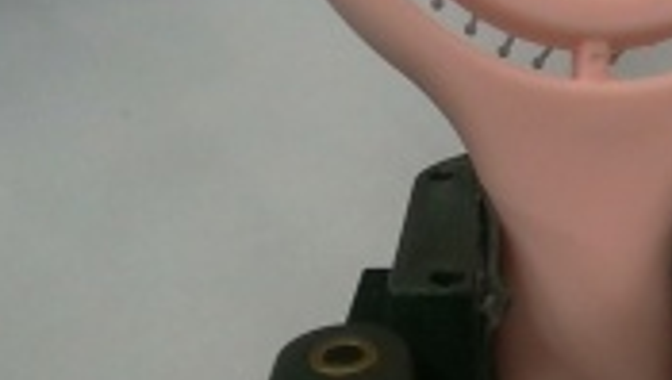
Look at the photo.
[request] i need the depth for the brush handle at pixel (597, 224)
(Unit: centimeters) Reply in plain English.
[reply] Roughly 7.7 centimeters.
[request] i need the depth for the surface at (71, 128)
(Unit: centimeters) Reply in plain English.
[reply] Roughly 26.3 centimeters.
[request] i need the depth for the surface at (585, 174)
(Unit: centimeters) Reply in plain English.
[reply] Roughly 7.6 centimeters.
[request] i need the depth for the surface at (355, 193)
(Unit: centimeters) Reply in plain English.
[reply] Roughly 23.2 centimeters.
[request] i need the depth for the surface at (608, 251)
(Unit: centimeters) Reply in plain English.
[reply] Roughly 7.7 centimeters.
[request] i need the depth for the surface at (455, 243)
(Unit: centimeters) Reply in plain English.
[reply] Roughly 8.0 centimeters.
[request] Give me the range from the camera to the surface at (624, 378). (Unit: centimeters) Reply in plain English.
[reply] 7.7 centimeters.
